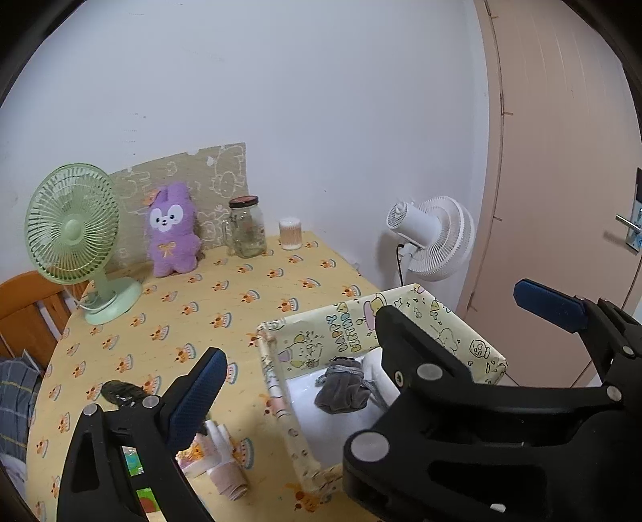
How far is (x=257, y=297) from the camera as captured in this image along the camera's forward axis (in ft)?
1.44

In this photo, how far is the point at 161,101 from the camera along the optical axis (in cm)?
39.0

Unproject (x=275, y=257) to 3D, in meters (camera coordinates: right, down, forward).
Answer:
(-0.113, -0.054, 0.576)

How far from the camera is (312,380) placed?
0.27m

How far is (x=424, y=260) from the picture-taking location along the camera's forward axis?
0.72 m

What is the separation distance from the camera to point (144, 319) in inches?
14.73

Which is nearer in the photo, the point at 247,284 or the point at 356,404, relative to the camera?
the point at 356,404

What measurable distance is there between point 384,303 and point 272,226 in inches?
19.89

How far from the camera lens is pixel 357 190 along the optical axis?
2.449 feet

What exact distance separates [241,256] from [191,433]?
54.7 cm

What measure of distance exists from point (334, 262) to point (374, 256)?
1.276 ft

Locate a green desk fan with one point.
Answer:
(76, 241)

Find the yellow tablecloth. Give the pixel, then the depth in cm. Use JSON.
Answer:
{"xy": [224, 305], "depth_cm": 41.7}

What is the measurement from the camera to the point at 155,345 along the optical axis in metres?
0.32

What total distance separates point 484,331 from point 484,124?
1.07 metres

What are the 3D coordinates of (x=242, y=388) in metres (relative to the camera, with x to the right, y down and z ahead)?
(-0.100, 0.132, 0.273)

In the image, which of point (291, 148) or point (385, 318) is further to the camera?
point (291, 148)

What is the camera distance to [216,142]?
0.51 meters

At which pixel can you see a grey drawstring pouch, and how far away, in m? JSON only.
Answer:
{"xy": [340, 388], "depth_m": 0.229}

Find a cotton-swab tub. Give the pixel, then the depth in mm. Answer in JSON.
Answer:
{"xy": [289, 233], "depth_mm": 598}

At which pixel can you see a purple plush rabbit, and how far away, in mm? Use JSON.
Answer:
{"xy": [172, 231], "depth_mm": 483}

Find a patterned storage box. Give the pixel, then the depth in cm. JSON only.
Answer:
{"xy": [469, 333], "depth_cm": 21.1}

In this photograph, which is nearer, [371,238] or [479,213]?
[371,238]
